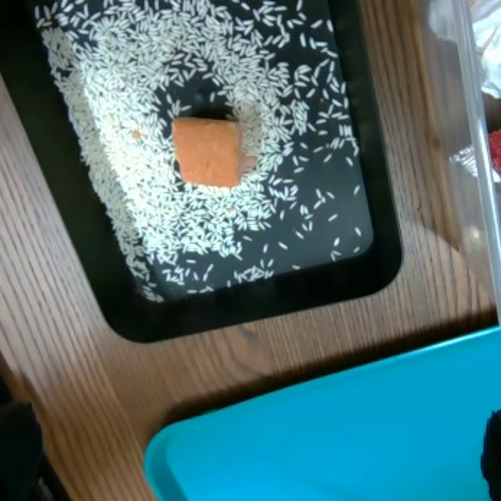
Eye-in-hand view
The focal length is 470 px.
Query: The black tray near 143,319 on the left side of the tool? Answer yes or no.
Result: yes
Query: I want to know how far the black tray near 143,319 is from the camera. Measure in inches. Use a full sentence.
Result: The depth of the black tray near 143,319 is 12.4 inches.
